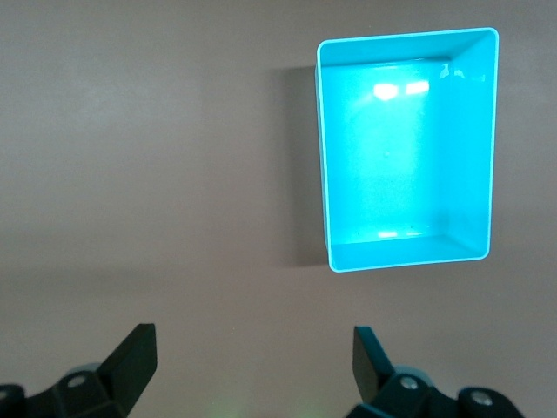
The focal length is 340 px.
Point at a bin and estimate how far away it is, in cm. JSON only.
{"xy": [410, 256], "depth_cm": 53.2}
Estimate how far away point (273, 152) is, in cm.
56.7
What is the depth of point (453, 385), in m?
0.666
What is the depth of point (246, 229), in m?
0.591
